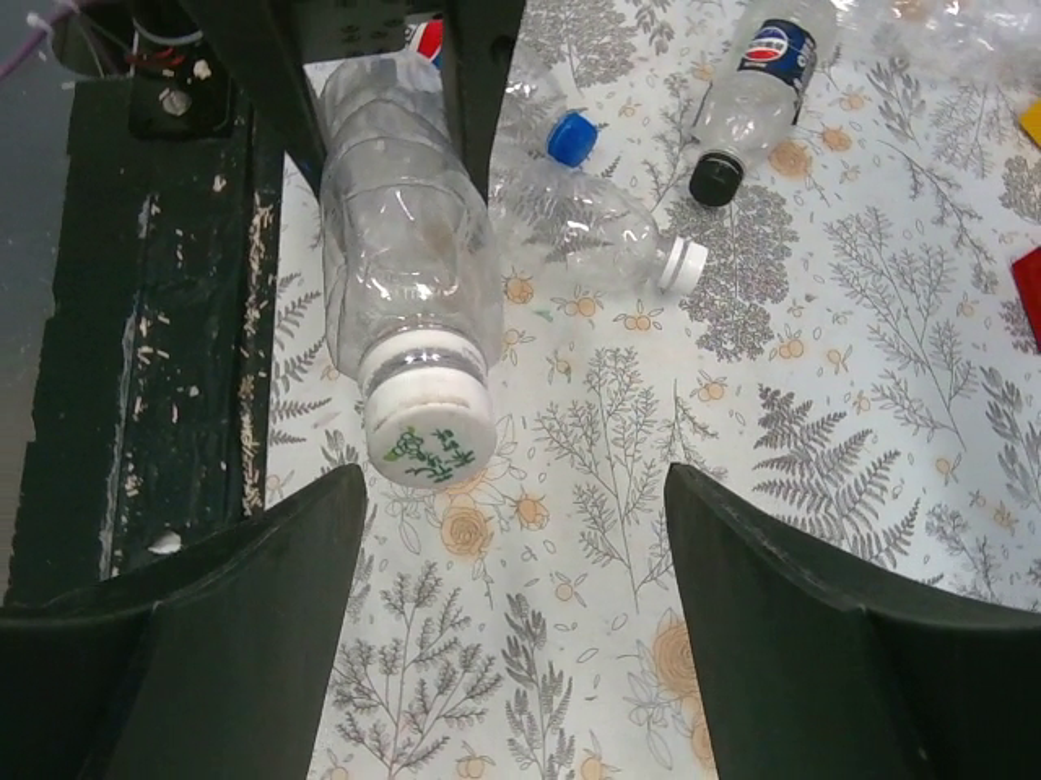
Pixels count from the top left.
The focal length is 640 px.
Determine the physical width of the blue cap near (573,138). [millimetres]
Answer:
26 millimetres
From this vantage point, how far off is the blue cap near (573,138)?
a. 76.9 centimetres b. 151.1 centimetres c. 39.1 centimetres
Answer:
c
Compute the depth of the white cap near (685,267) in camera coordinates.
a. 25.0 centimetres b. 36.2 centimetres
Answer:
b
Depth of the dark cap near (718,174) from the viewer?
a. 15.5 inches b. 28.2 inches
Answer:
a
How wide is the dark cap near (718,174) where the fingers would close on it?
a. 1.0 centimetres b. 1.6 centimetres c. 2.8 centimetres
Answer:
c
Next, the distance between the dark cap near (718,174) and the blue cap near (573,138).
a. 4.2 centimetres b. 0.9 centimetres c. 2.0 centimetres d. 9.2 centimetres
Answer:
d
